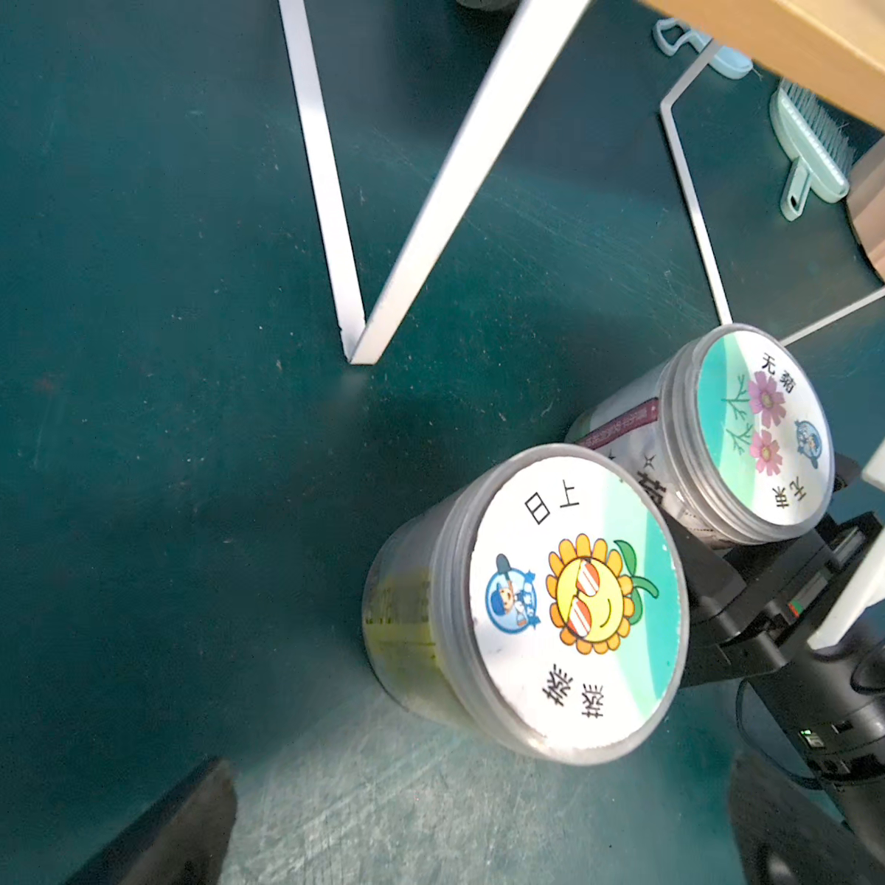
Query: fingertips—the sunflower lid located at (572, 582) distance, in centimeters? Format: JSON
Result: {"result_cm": 5.0}
